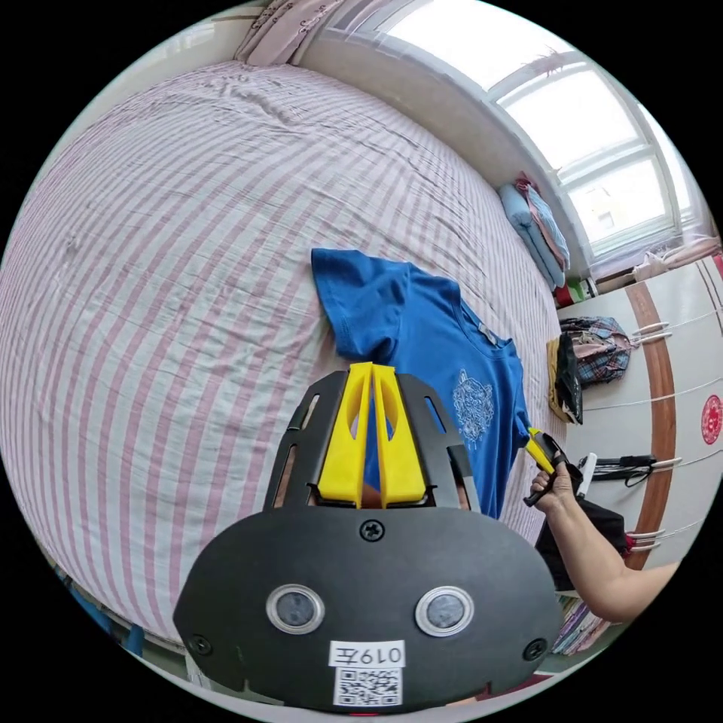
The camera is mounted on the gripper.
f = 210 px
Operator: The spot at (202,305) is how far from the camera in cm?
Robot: around 24.4 centimetres
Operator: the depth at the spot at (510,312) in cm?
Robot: around 70.7 centimetres
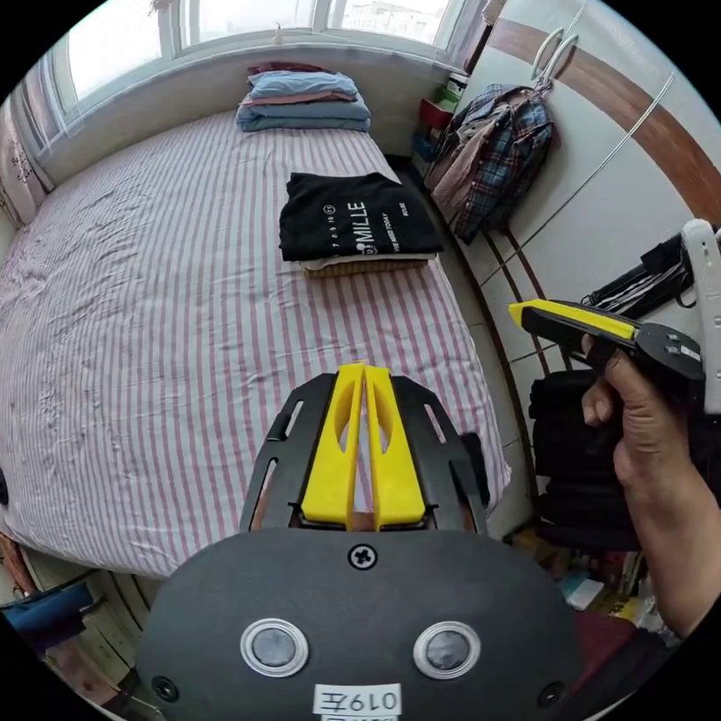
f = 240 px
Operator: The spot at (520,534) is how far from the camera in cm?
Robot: around 129.2 centimetres
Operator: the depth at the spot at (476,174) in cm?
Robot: around 108.4 centimetres
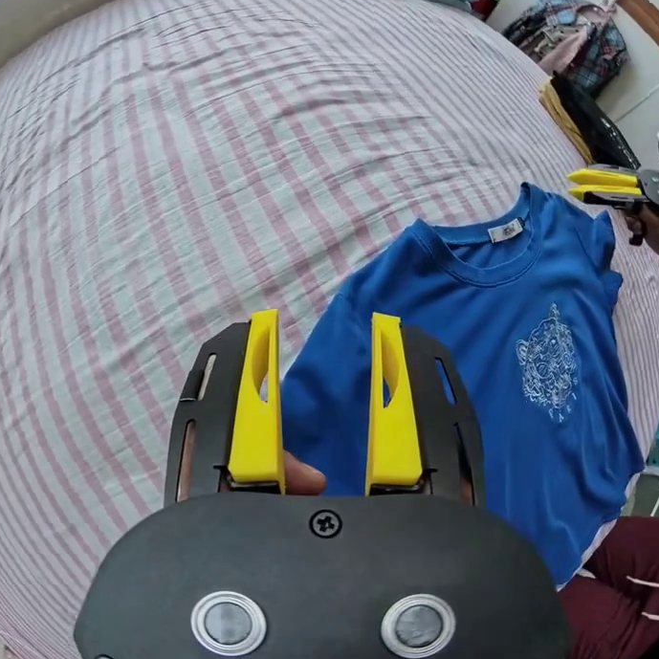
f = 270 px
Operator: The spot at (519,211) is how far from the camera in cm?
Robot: around 39.2 centimetres
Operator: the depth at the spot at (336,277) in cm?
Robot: around 32.0 centimetres
